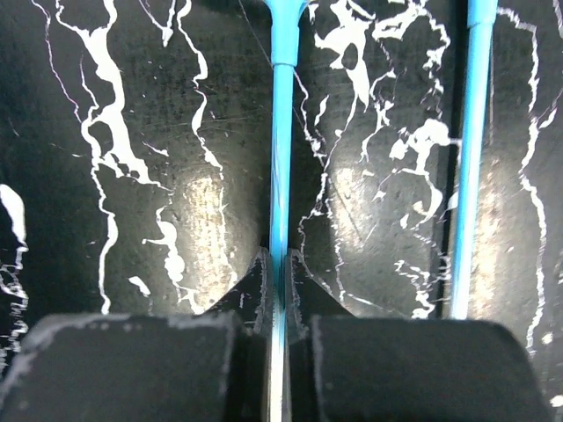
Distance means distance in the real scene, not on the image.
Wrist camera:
The spot at pixel (269, 181) and the spot at pixel (207, 180) are 3 centimetres apart.
In this image, the depth of the spot at pixel (229, 145) is roughly 14 centimetres.
The spot at pixel (269, 181) is at a depth of 15 centimetres.
The spot at pixel (511, 225) appears at a camera distance of 15 centimetres.
